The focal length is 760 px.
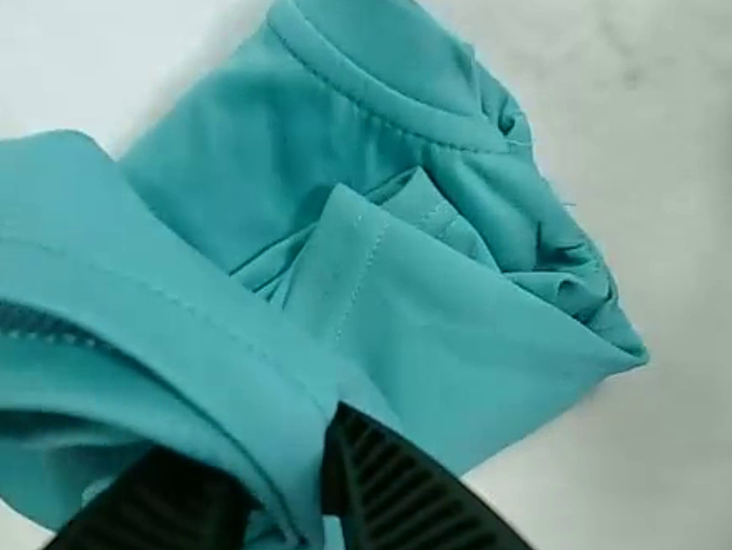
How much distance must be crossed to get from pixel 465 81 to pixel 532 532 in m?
0.139

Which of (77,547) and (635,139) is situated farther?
(635,139)

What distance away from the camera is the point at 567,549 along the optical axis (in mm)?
238

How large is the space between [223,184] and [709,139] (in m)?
0.123

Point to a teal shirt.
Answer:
[353, 256]

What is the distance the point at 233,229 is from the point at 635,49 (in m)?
0.108

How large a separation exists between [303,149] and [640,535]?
158 mm

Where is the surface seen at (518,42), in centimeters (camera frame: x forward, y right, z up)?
(19.2, 3.7, 5.7)

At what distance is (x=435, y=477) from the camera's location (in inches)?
4.15

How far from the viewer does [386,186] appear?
7.20 inches

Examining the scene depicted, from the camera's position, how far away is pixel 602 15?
190 millimetres

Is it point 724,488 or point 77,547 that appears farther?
point 724,488

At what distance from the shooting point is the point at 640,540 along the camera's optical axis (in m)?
0.237

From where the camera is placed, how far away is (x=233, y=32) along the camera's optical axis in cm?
19.0

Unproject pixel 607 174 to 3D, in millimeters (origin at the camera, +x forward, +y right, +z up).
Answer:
(202, 62, 26)

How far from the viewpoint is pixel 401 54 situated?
0.172 metres

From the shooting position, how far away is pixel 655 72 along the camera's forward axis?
0.195 m
